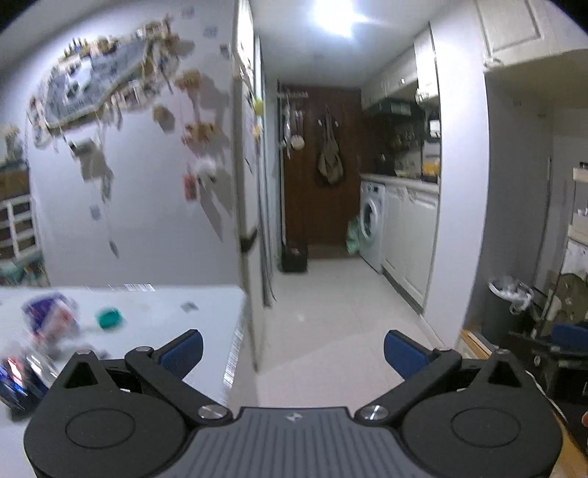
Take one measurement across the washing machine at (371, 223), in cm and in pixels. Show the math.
Real size ≈ 83.9 cm
Endpoints: (370, 266), (373, 182)
Apparent size = √((373 - 370)² + (266 - 182)²) = 84 px
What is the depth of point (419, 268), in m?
1.732
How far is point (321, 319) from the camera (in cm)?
183.6
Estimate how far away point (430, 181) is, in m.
1.502
